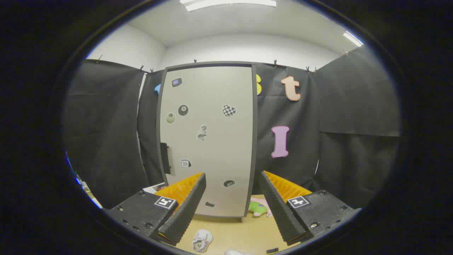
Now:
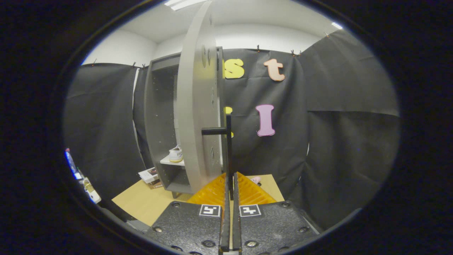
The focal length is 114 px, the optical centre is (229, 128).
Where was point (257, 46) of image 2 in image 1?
[275, 61]
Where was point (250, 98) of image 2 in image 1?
[266, 118]
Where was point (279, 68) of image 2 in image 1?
[296, 87]
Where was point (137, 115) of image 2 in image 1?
[141, 125]
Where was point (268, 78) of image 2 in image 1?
[285, 97]
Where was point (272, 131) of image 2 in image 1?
[286, 153]
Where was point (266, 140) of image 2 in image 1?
[279, 160]
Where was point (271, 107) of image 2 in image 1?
[286, 128]
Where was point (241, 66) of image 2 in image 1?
[259, 82]
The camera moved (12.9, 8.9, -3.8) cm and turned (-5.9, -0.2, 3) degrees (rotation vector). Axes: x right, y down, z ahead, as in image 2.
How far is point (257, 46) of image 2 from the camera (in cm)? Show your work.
In image 1: (275, 61)
Lens distortion: too large to triangulate
Depth by eye ≈ 85.7 cm
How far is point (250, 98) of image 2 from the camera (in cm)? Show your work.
In image 1: (266, 118)
Lens distortion: too large to triangulate
Depth by eye ≈ 93.4 cm
